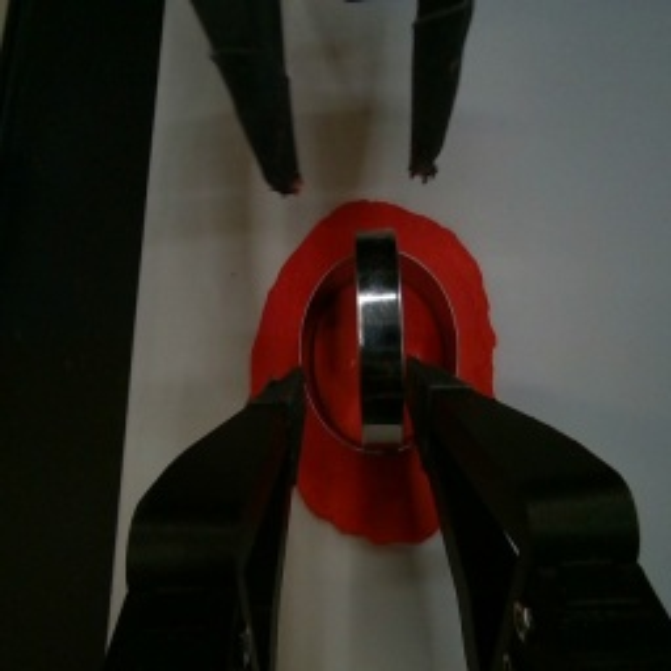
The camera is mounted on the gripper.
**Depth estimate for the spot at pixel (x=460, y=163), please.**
8.3 in

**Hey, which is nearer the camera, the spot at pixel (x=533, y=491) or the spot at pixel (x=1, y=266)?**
the spot at pixel (x=533, y=491)

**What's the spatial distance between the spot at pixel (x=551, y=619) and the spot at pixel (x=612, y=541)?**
0.6 in

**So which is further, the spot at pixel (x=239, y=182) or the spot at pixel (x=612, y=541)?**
the spot at pixel (x=239, y=182)

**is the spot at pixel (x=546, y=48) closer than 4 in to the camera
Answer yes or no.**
no

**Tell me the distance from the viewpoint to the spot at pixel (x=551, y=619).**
2.6 in

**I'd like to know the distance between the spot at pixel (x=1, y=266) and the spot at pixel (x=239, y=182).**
5.7 in

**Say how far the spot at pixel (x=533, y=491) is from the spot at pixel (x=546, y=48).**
8.5 in

